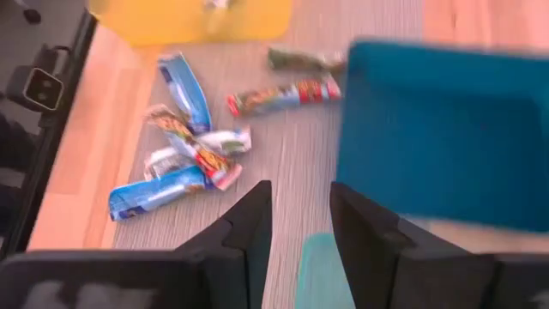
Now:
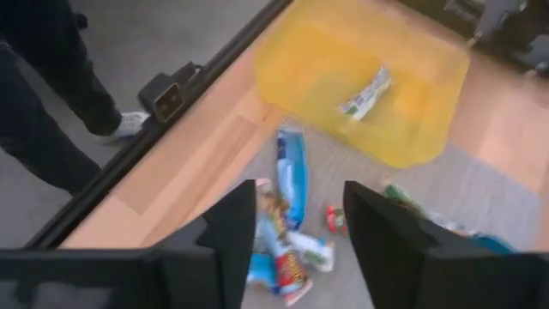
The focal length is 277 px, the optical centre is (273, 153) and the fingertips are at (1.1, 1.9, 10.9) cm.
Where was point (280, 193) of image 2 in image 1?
[180, 109]
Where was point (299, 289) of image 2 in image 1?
[229, 174]
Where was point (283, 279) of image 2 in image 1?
[208, 172]
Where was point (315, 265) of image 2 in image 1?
[236, 150]
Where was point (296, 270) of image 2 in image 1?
[216, 161]
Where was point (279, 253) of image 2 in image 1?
[193, 154]
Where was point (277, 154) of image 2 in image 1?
[165, 81]
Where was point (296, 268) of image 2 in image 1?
[215, 159]
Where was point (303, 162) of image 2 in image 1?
[191, 76]
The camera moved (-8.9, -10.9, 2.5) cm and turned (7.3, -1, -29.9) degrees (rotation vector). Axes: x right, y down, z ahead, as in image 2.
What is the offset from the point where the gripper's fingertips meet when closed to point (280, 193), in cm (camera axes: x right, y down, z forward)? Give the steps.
In image 1: (180, 109)
Lens distortion: small
With the camera's turn undone = (180, 109) rotated by (-7.3, 1, 29.9) degrees = (212, 105)
Disparity in y = 105 − 193 = -88 px
Pixels from centre = 105 − 153 = -48 px
Depth = (focal length × move down − pixels from centre × move ahead) / disparity = (277 × (-10.9) − (-48) × 2.5) / (-88) = (-3019.3 − (-120)) / (-88) = -2899.3 / (-88) = 32.9 cm
Right of the camera = (x − centre x) × depth / focal length = (280 − 273) × 32.9 / 277 = 0.8 cm
Down from the camera = (y − centre y) × depth / focal length = (193 − 153) × 32.9 / 277 = 4.8 cm
Offset = (right, down, depth) − fingertips = (0.8, 4.8, 32.9) − (1.1, 1.9, 10.9) = (-0.3, 2.9, 22.0) cm
Would the fingertips close on that exact spot? no
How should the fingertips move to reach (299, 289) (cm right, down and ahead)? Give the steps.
In image 1: (229, 174)
Lens distortion: small
With the camera's turn undone = (229, 174) rotated by (-7.3, 1, 29.9) degrees = (220, 184)
Disparity in y = 184 − 289 = -105 px
Pixels from centre = 184 − 153 = 31 px
Depth = (focal length × move down − pixels from centre × move ahead) / disparity = (277 × (-10.9) − 31 × 2.5) / (-105) = (-3019.3 − 77.5) / (-105) = -3096.8 / (-105) = 29.5 cm
Right of the camera ≈ 2.9 cm
Down from the camera ≈ 14.6 cm
Offset = (right, down, depth) − fingertips = (2.9, 14.6, 29.5) − (1.1, 1.9, 10.9) = (1.8, 12.7, 18.6) cm
Would the fingertips close on that exact spot? no
